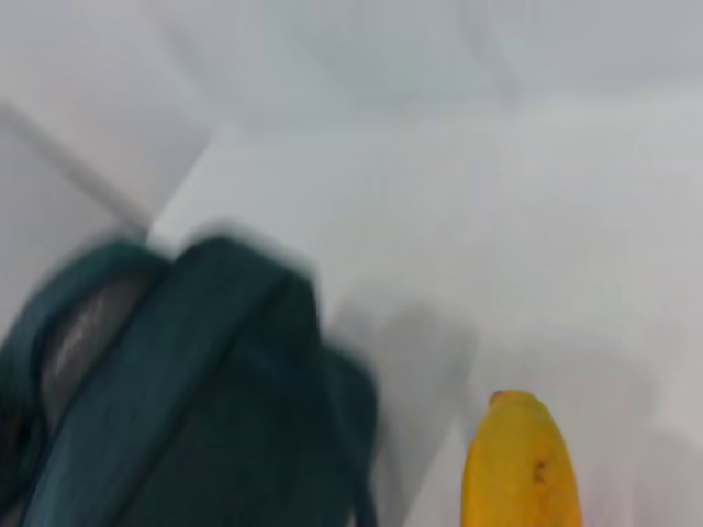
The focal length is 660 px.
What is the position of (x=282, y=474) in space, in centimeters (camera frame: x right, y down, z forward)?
(-4.0, 11.0, 35.2)

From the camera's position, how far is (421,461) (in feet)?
1.366

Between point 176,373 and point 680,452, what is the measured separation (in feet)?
0.800

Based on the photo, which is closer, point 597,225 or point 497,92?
point 597,225

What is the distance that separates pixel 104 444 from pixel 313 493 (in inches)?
4.68

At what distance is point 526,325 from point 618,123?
0.535 ft

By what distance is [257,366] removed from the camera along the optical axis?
337mm

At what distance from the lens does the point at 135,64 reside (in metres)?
0.805

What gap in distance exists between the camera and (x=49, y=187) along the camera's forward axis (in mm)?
1366

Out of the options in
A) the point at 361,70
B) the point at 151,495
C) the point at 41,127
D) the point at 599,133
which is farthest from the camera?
the point at 41,127

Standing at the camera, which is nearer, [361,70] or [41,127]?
[361,70]

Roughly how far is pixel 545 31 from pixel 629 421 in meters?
0.270

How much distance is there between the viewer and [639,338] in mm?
370

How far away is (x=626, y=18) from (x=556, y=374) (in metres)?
0.232

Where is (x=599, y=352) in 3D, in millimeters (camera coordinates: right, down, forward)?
(136, 49, 380)

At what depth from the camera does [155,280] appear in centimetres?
33.9

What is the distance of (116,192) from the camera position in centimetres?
140.5

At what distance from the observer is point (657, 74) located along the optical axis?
0.458 m

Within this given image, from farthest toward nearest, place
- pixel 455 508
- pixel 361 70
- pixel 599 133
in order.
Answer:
pixel 361 70, pixel 599 133, pixel 455 508

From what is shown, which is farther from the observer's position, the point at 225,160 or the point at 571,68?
the point at 225,160

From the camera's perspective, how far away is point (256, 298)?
332mm

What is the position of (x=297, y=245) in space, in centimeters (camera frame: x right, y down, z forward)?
(-6.0, -2.0, 63.8)

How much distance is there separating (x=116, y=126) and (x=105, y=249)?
30.68 inches
